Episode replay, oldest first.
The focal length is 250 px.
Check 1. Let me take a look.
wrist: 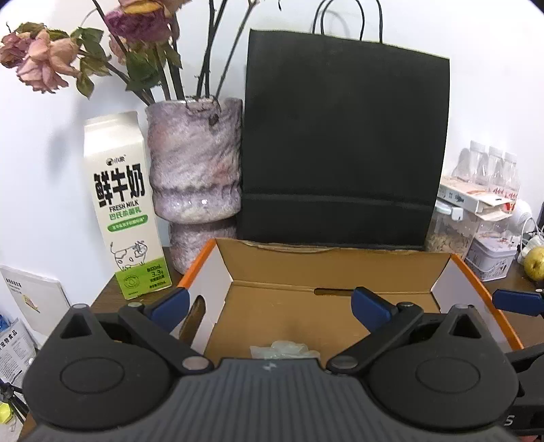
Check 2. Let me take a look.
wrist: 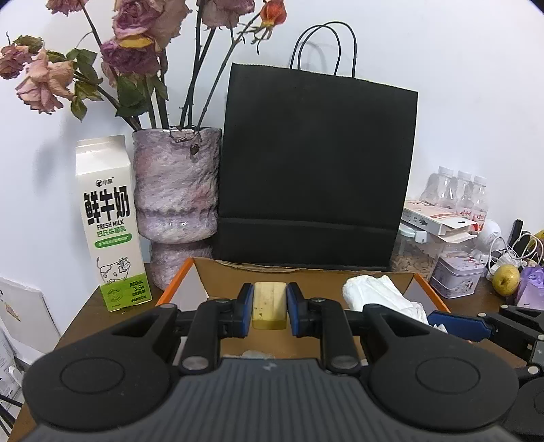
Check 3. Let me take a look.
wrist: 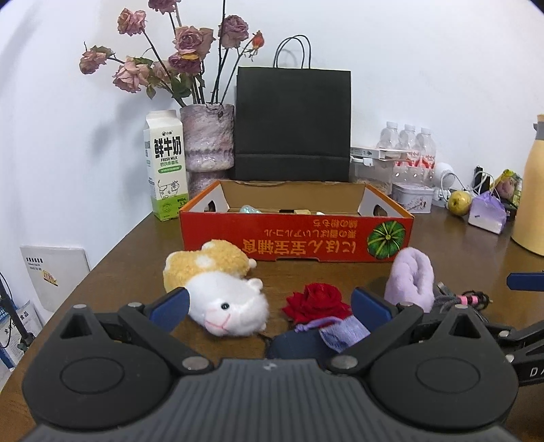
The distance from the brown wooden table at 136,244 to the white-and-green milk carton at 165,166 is 17.2 centimeters.
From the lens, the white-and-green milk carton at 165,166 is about 47.4 centimeters away.
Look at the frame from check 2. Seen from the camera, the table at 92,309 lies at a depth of 28.9 centimeters.
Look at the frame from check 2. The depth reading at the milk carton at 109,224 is 26.4 centimeters.
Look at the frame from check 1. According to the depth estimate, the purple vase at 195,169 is 26.7 centimeters from the camera.
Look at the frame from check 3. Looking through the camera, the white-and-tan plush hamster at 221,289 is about 20.7 centimeters away.
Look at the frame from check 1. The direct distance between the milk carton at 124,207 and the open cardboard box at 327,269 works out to 25.4 centimeters.
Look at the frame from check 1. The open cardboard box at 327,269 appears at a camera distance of 31.0 centimeters.
